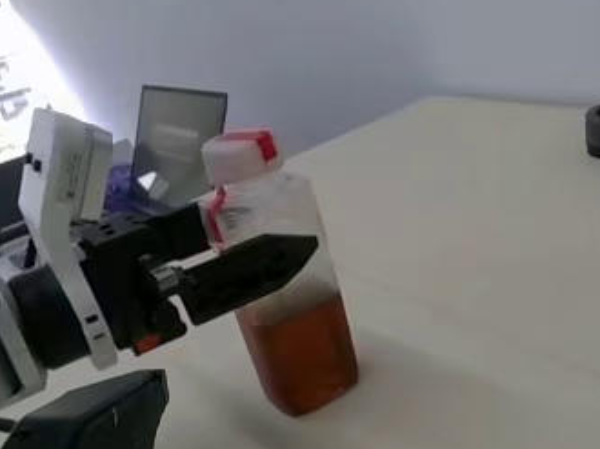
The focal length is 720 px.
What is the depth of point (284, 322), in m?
0.40
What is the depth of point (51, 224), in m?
0.31
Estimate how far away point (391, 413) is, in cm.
40.6
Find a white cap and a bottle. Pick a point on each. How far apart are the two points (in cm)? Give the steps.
White cap: at (239, 157), depth ≈ 37.2 cm
Bottle: at (295, 329), depth ≈ 40.7 cm
Gap across the image ≈ 9.4 cm
Depth gap = 40.7 - 37.2 = 3.5 cm
Distance = sqrt(gap across the image^2 + depth gap^2) = sqrt(9.4^2 + 3.5^2) = 10.0 cm
